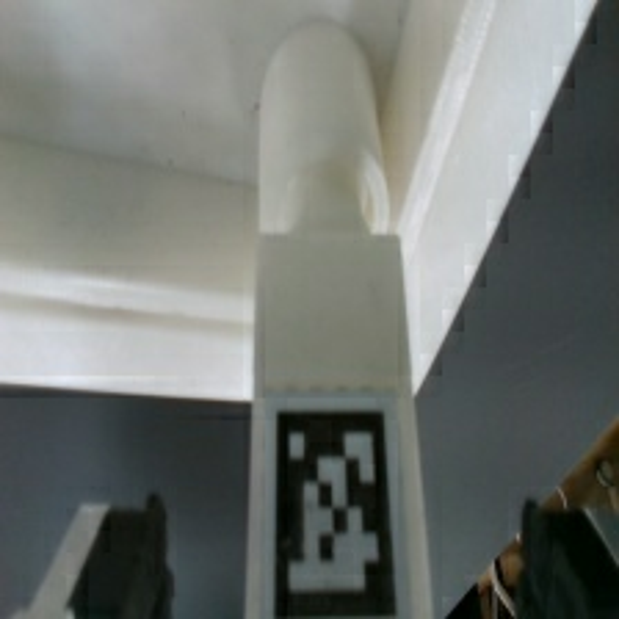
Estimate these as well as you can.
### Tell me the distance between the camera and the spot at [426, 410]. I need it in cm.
21.7 centimeters

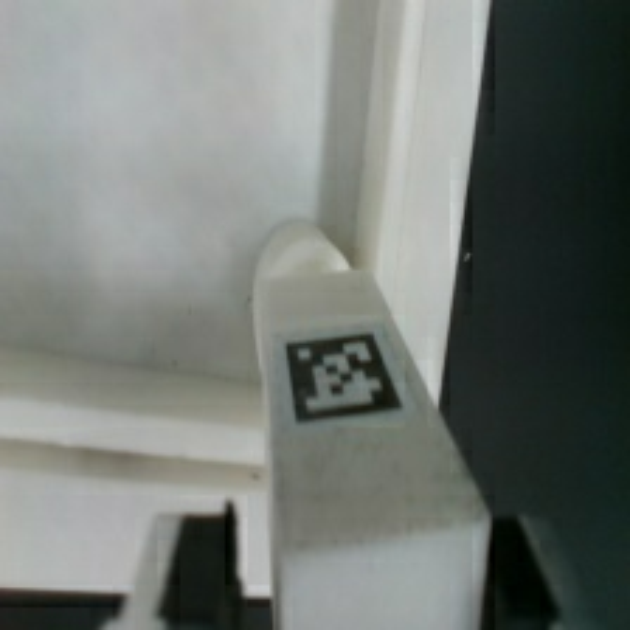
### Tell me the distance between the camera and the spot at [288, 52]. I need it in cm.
14.7 centimeters

